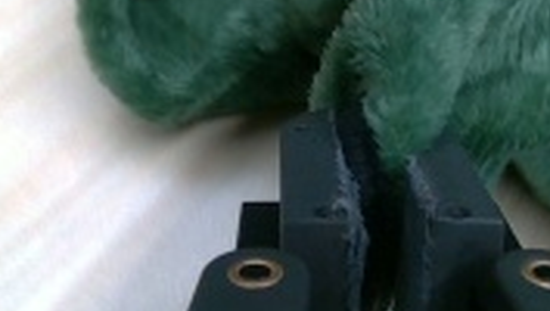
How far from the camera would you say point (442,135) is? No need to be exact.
102 millimeters, roughly.

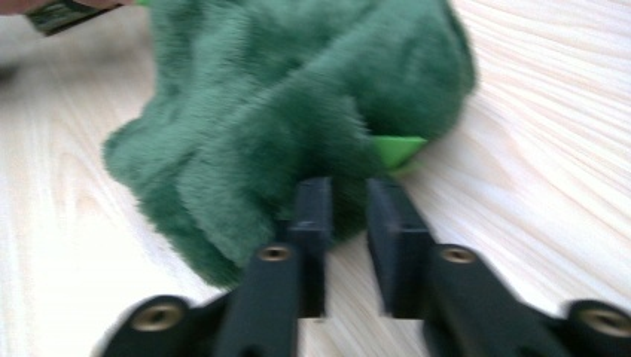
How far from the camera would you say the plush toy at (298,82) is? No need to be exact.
109 millimeters, roughly.

